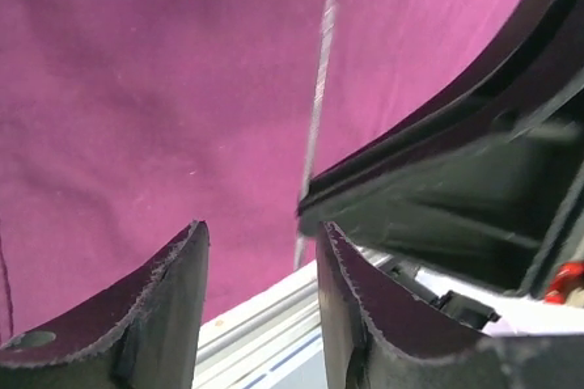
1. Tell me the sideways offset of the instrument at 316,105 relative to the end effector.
26mm right
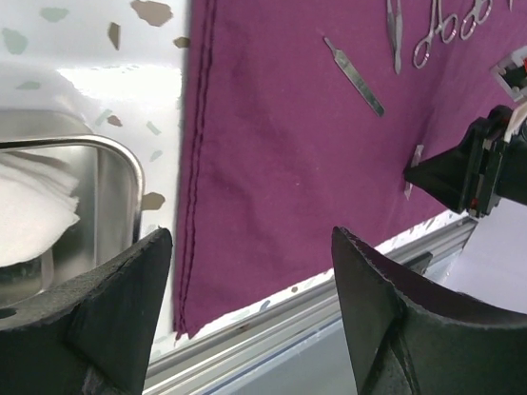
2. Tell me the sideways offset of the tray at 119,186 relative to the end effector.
70mm left
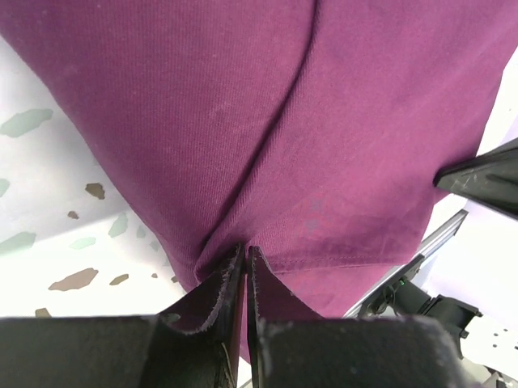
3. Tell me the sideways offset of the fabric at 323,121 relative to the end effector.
31mm right
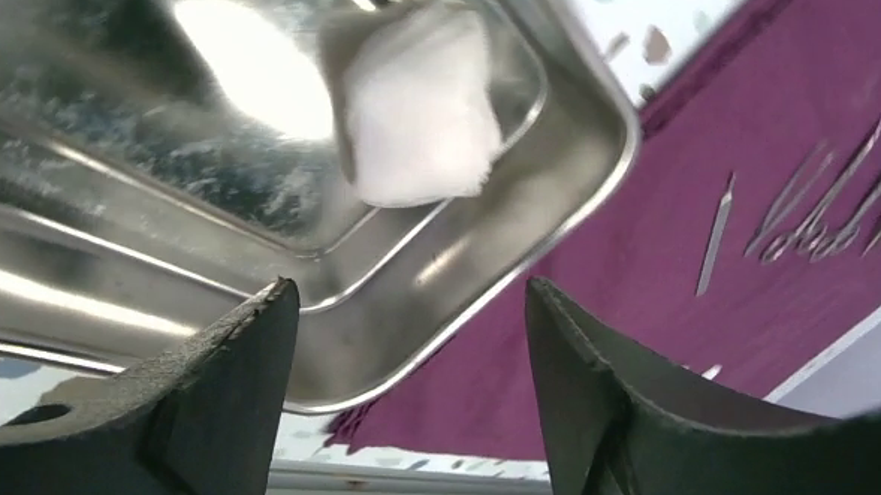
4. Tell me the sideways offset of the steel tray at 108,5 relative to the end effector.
74mm left
